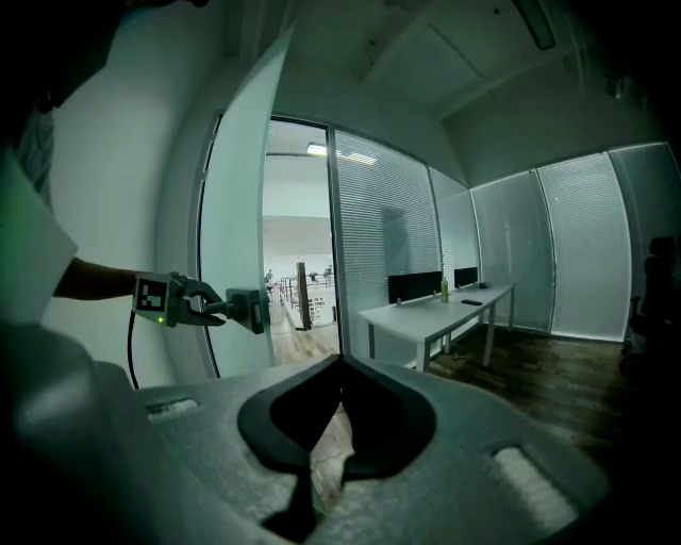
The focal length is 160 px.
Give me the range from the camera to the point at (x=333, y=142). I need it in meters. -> 1.122 m or so.
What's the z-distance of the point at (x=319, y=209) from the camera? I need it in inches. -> 119.3 in.
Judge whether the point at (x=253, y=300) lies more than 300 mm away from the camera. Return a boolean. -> false
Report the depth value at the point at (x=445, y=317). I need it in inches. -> It's roughly 33.9 in from the lens.
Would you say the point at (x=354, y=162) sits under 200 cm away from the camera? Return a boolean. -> true
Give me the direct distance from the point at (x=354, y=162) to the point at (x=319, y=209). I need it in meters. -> roughly 1.920 m
